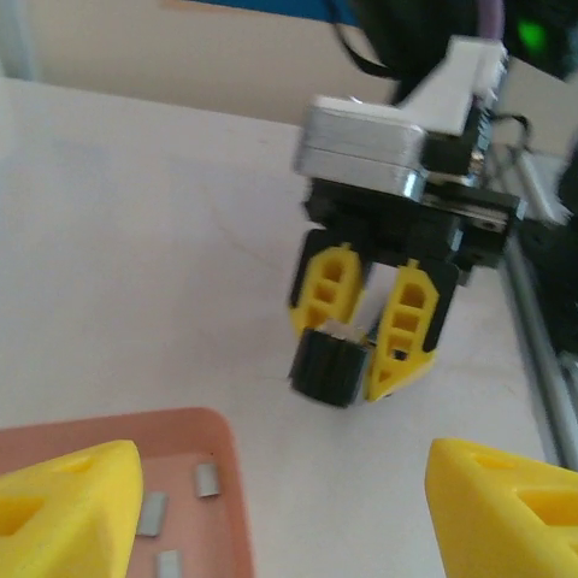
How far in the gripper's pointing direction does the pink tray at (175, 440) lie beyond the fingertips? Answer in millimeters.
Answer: Only counting the approach direction, the pink tray at (175, 440) is forward of the fingertip plane by 154mm.
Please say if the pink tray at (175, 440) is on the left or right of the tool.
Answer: To grasp the pink tray at (175, 440), the jaws have to slide left.
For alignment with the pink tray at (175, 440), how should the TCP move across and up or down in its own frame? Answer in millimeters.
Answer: Aligning the claw with the pink tray at (175, 440) in the end effector's frame takes 66mm left and 140mm down.
